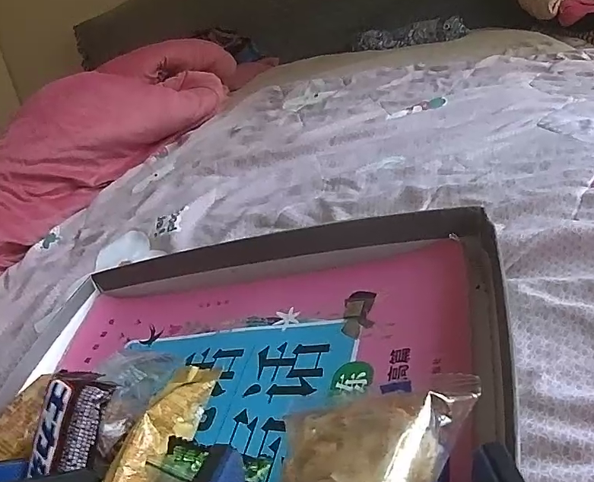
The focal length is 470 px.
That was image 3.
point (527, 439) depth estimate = 151 millimeters
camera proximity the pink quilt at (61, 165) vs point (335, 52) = the pink quilt at (61, 165)
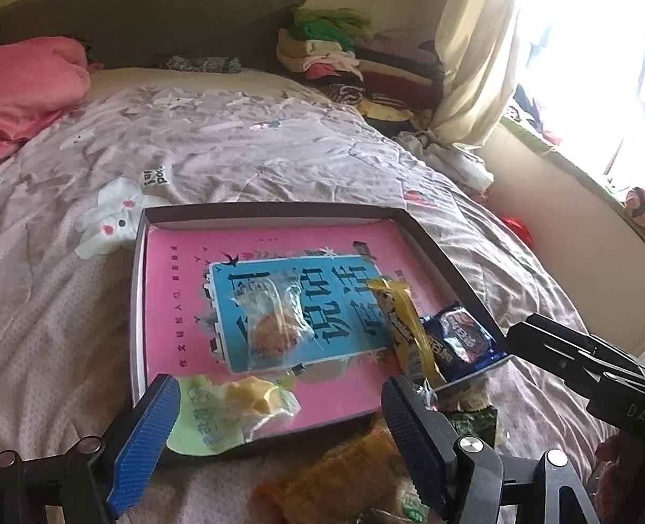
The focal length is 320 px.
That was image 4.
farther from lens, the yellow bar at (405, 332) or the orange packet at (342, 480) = the yellow bar
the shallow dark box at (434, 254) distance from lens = 355 millimeters
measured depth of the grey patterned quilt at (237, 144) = 549 millimeters
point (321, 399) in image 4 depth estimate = 208 millimeters
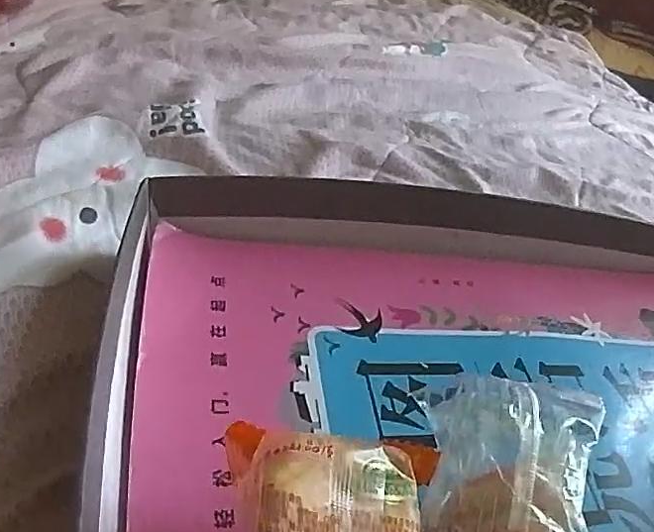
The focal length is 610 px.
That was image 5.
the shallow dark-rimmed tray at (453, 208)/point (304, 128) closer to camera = the shallow dark-rimmed tray at (453, 208)
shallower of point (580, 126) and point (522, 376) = point (522, 376)
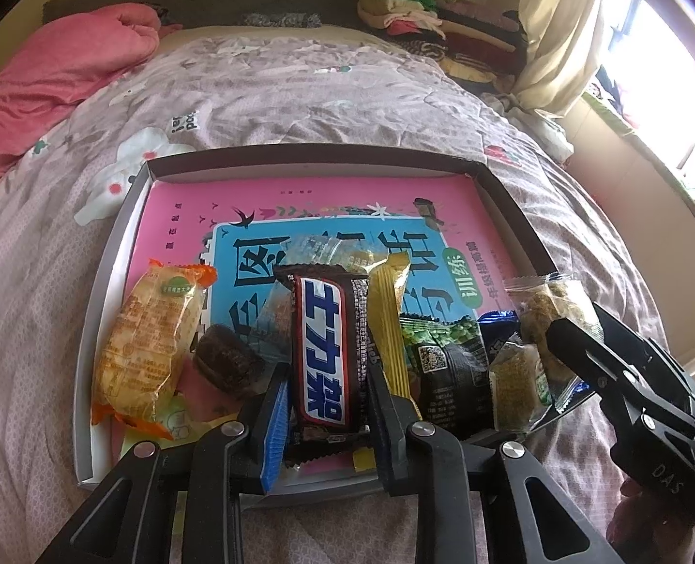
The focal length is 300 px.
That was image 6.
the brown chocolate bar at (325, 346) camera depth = 108 millimeters
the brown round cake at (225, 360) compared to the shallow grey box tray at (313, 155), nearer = the brown round cake
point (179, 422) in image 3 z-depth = 188 millimeters
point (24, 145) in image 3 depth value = 699 millimeters
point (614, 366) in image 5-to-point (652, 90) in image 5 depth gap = 1299 millimeters
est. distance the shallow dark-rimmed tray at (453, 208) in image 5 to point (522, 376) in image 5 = 83 millimeters
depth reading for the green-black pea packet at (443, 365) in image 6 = 137 millimeters
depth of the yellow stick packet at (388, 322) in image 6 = 139 millimeters
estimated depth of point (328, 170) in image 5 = 334 millimeters
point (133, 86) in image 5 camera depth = 385 millimeters
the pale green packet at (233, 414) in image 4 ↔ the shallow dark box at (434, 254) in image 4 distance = 281 millimeters
